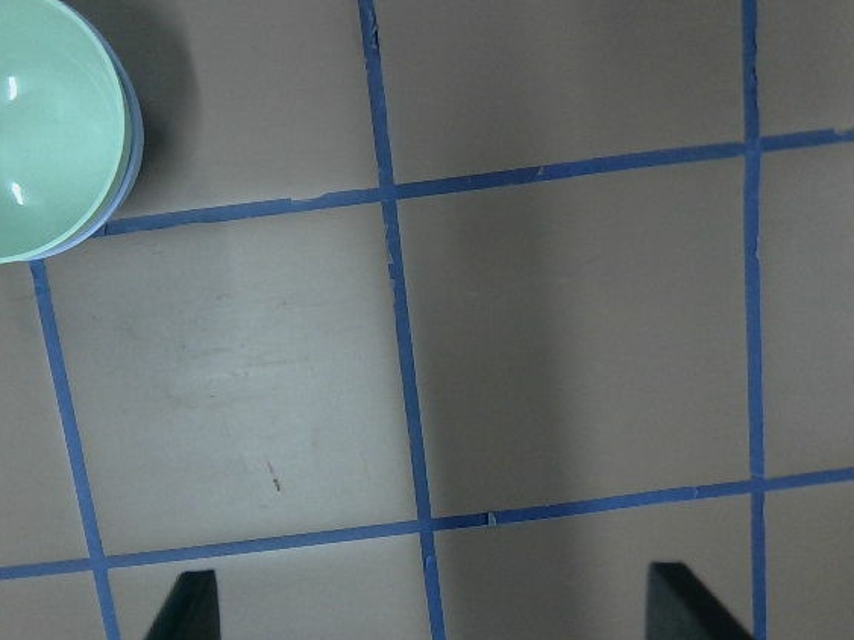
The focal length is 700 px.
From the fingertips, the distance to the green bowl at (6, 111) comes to 420 mm.
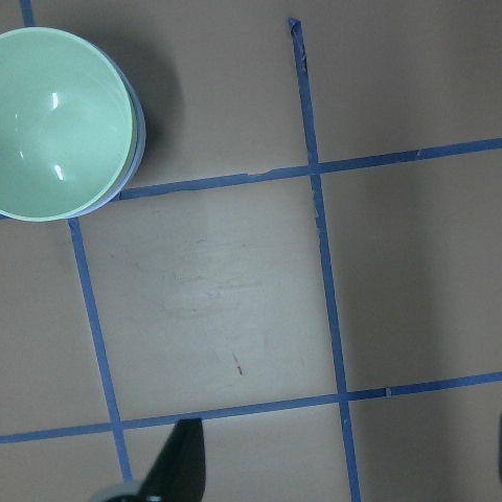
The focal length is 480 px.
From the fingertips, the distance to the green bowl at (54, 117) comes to 417 mm.
